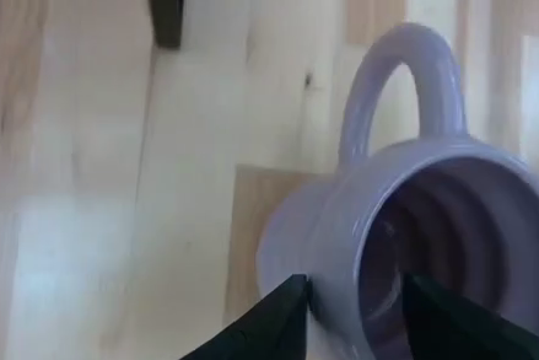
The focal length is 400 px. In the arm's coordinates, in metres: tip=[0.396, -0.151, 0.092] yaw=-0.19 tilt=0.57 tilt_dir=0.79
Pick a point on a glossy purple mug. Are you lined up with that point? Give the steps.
Glossy purple mug: at (437, 209)
Where the gripper would land: (275, 280)
Error right in the picture ≈ 0.042 m
Error up in the picture ≈ 0.027 m
Picture right, in the arm's axes = (cos(yaw), sin(yaw)) = (cos(-0.19), sin(-0.19)) = (0.982, -0.189)
Picture up, in the arm's axes = (-sin(yaw), cos(yaw)) = (0.189, 0.982)
Move = error right × picture right + error up × picture up = 0.042 × (0.982, -0.189) + 0.027 × (0.189, 0.982) = (0.046, 0.019) m
New position = tip + move = (0.396, -0.151) + (0.046, 0.019) = (0.442, -0.132) m
Distance to move = √(0.046² + 0.019²) = 0.050 m
Lined up (within 0.02 m)? 0.050 ≥ 0.02, so no
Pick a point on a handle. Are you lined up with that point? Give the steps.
Handle: at (442, 107)
Where the gripper would land: (275, 280)
Error right in the picture ≈ 0.025 m
Error up in the picture ≈ 0.053 m
Picture right, in the arm's axes = (cos(yaw), sin(yaw)) = (cos(-0.19), sin(-0.19)) = (0.982, -0.189)
Picture up, in the arm's axes = (-sin(yaw), cos(yaw)) = (0.189, 0.982)
Move = error right × picture right + error up × picture up = 0.025 × (0.982, -0.189) + 0.053 × (0.189, 0.982) = (0.035, 0.047) m
New position = tip + move = (0.396, -0.151) + (0.035, 0.047) = (0.431, -0.104) m
Distance to move = √(0.035² + 0.047²) = 0.059 m
Lined up (within 0.02 m)? 0.059 ≥ 0.02, so no
